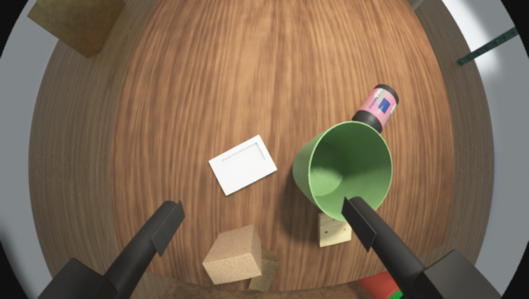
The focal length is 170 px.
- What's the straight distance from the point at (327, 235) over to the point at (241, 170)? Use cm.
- 19.5 centimeters
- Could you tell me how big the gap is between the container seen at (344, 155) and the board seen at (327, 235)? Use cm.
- 3.1 centimeters
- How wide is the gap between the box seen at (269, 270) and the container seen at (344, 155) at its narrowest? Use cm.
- 11.7 centimeters
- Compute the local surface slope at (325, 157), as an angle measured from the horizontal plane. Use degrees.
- 0 degrees
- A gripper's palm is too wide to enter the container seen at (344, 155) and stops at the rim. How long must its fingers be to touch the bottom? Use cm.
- 12.1 centimeters
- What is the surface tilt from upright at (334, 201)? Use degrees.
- 4 degrees
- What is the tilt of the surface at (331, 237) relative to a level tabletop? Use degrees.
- 0 degrees
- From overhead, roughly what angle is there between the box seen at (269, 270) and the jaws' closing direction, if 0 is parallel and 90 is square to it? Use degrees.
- 74 degrees
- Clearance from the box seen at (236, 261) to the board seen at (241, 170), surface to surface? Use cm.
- 6.3 centimeters
